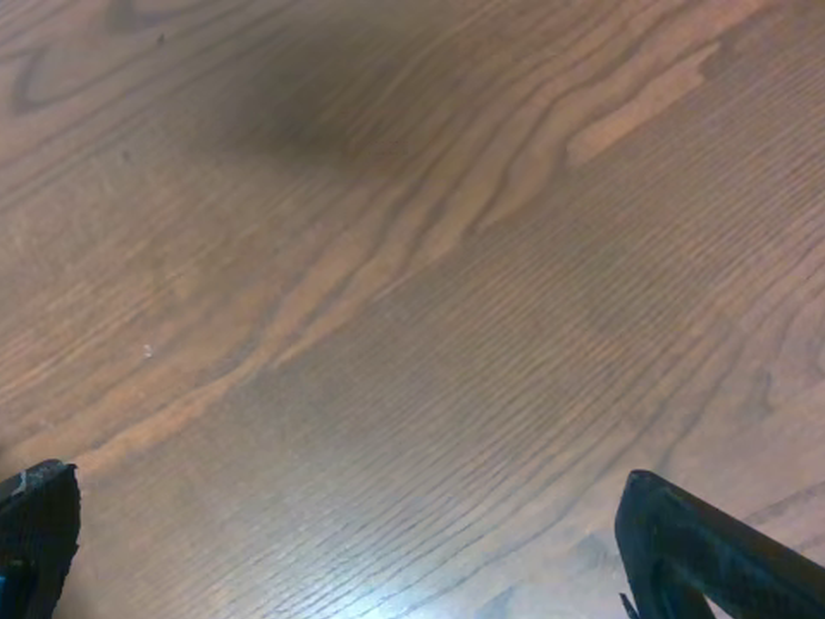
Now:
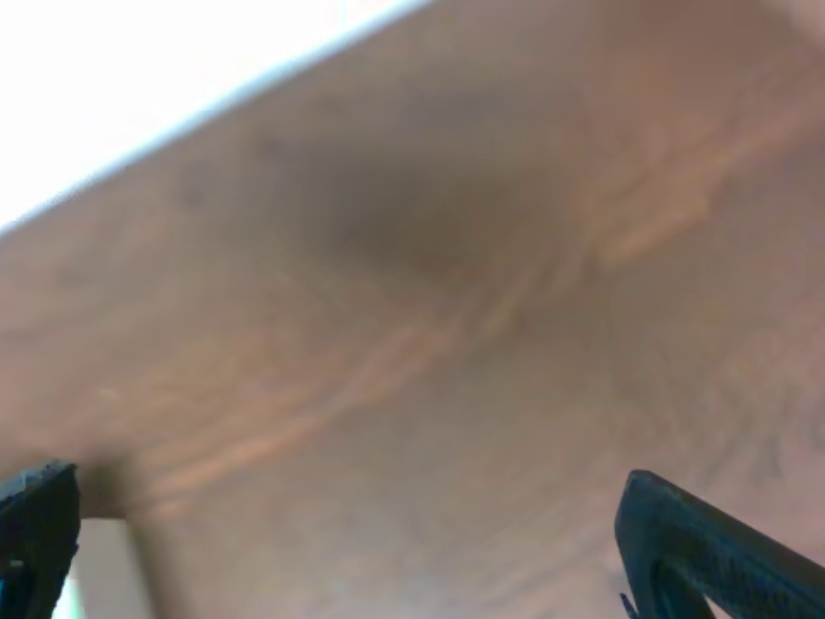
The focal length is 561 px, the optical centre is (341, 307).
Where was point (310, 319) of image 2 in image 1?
[209, 256]
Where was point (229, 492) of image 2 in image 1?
[130, 483]
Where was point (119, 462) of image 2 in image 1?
out of view
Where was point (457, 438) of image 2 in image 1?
[403, 397]
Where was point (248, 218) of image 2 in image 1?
[113, 120]
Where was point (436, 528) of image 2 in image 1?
[384, 505]
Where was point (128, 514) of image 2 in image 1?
hidden
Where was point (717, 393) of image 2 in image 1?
[705, 320]
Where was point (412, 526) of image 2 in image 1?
[355, 505]
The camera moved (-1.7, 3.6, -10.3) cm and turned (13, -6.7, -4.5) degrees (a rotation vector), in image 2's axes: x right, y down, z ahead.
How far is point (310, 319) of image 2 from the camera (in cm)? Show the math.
Same point in image 1: (209, 256)
Lens distortion: small
With the camera's turn undone = (209, 256) rotated by (-13, 6.7, 4.5) degrees = (276, 376)
Disparity in y = 376 - 319 = 57 px
Pixels from centre = 376 - 307 = 69 px
Depth = (focal length * move down - pixels from centre * move ahead) / disparity = (561 * 3.6 - 69 * (-10.3)) / 57 = (2019.6 - (-710.7)) / 57 = 2730.3 / 57 = 47.9 cm
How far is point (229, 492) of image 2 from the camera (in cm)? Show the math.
Same point in image 1: (130, 483)
Lens distortion: small
With the camera's turn undone = (130, 483) rotated by (-13, 6.7, 4.5) degrees = (166, 609)
Disparity in y = 609 - 492 = 117 px
Pixels from centre = 609 - 307 = 302 px
Depth = (focal length * move down - pixels from centre * move ahead) / disparity = (561 * 3.6 - 302 * (-10.3)) / 117 = (2019.6 - (-3110.6)) / 117 = 5130.2 / 117 = 43.8 cm
